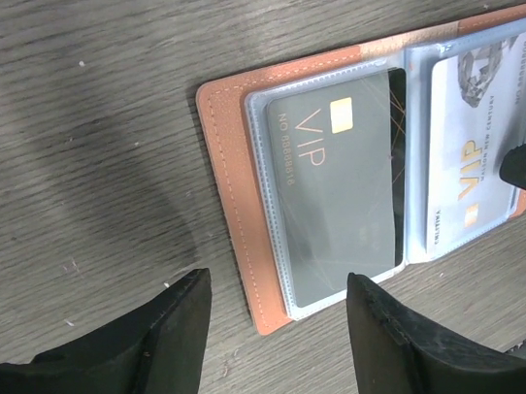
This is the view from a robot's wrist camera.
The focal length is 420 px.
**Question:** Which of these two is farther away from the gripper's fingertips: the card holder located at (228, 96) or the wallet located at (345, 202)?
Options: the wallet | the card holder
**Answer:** the card holder

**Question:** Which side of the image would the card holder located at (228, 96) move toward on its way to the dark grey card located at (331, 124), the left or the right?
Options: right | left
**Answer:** right

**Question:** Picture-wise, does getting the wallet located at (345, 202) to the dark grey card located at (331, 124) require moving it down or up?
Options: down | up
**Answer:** up

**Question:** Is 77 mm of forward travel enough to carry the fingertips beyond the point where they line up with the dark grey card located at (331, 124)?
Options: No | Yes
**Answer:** Yes

